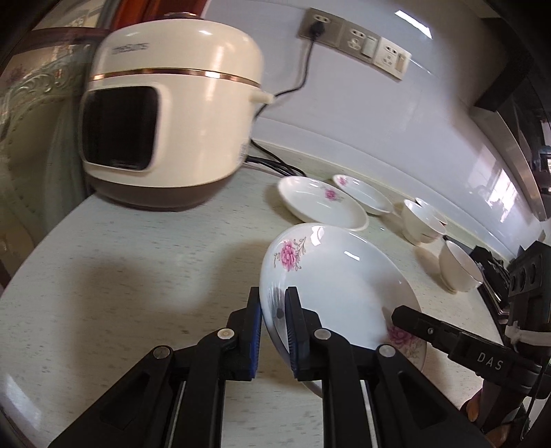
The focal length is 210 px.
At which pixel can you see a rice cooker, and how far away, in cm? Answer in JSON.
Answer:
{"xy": [172, 110], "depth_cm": 12.7}

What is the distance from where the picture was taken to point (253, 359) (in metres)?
0.07

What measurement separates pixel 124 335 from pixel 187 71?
19.5cm

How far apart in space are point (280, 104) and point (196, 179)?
0.30 metres

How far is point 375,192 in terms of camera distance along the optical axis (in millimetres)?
466

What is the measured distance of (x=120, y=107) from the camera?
0.10m

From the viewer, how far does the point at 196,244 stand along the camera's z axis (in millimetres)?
198

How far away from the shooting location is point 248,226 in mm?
244

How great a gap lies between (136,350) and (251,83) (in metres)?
0.25

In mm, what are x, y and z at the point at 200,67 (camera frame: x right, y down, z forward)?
(-54, -130, 118)

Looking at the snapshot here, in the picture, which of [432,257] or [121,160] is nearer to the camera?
[121,160]

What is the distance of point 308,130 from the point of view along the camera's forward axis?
40.5 centimetres

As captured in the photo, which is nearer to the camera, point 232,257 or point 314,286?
point 314,286

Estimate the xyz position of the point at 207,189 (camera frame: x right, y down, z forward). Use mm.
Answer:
(-65, -46, 204)

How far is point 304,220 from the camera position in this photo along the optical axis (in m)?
0.28

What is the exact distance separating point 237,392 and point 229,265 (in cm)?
11.2

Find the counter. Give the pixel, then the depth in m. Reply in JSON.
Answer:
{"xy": [137, 275], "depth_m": 0.147}

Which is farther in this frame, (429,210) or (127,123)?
(429,210)

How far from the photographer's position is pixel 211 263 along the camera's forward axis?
7.29 inches

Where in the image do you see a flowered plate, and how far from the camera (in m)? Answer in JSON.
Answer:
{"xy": [330, 272], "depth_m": 0.165}
